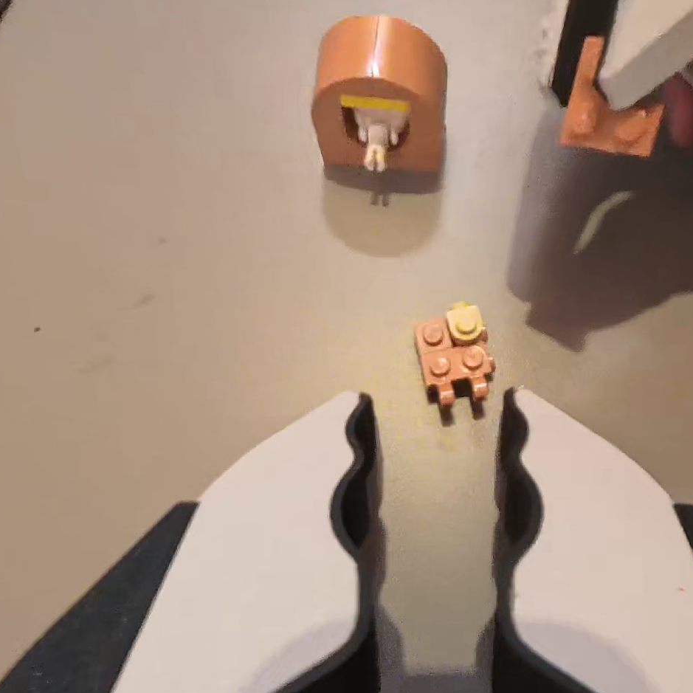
Query: Are the camera and the spot at pixel [99, 100] separated by more than 38 cm? Answer in JSON.
Result: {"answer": false}
Query: Are the camera and the spot at pixel [300, 358] separated by more than 6.5 cm? Answer in JSON.
Result: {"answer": true}
Query: Are the camera and the spot at pixel [489, 415] separated by more than 8 cm? Answer in JSON.
Result: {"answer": true}
Query: Are the camera and the spot at pixel [134, 428] separated by more than 40 cm? Answer in JSON.
Result: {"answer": false}
